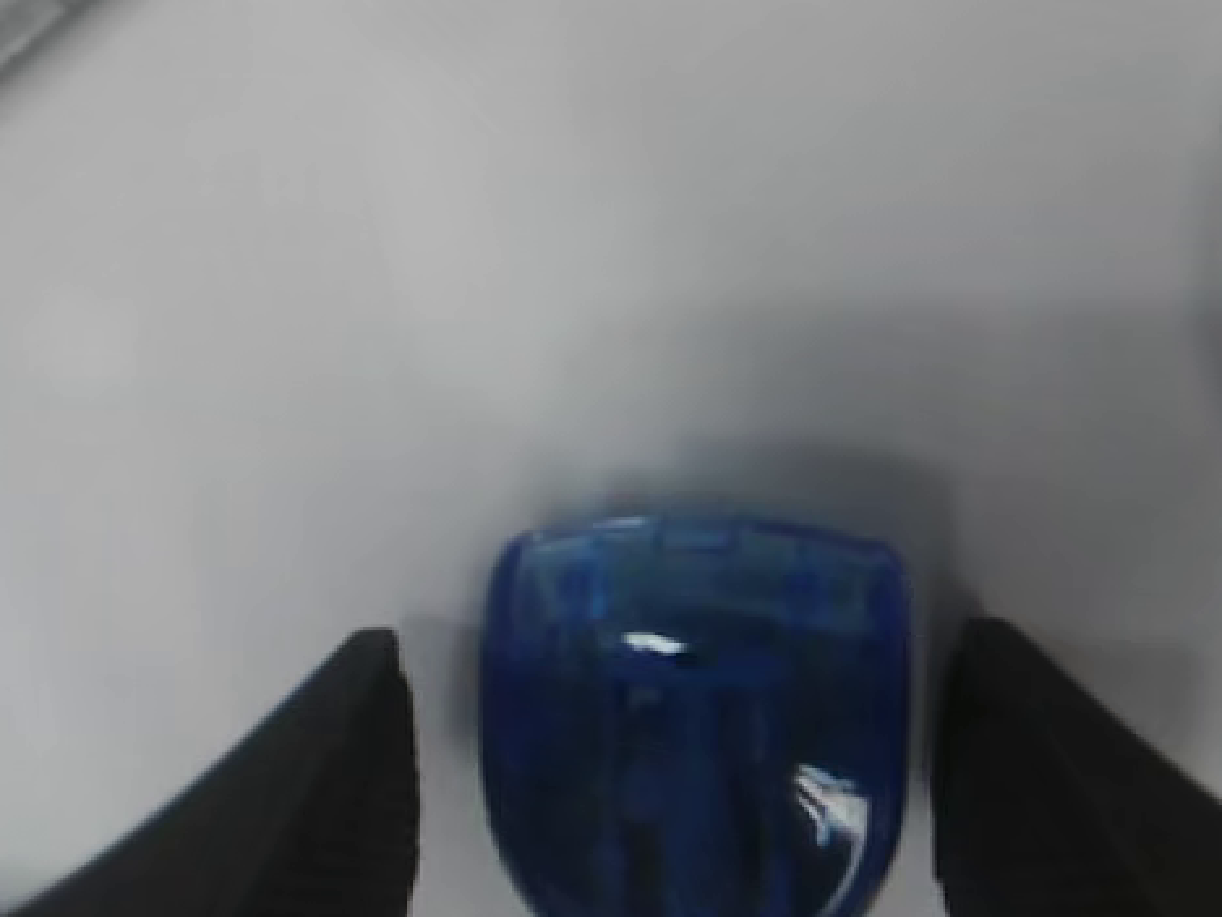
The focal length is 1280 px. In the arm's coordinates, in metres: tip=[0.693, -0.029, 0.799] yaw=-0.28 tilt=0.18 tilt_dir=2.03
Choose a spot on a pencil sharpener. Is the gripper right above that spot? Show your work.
Pencil sharpener: pixel (698, 758)
Going straight down, the gripper lands at: (668, 660)
Gap right in the image ≈ 0.004 m
Gap up in the image ≈ -0.002 m
Image right, in the arm's axes = (cos(yaw), sin(yaw)) = (cos(-0.28), sin(-0.28)) = (0.961, -0.276)
Image up, in the arm's axes = (-sin(yaw), cos(yaw)) = (0.276, 0.961)
Move = gap right × image right + gap up × image up = 0.004 × (0.961, -0.276) + (-0.002) × (0.276, 0.961) = (0.003, -0.003) m
New position = tip + move = (0.693, -0.029) + (0.003, -0.003) = (0.696, -0.032) m
Length of the move = √(0.003² + (-0.003)²) = 0.004 m
Lined up (within 0.02 m)? 0.004 < 0.02, so yes
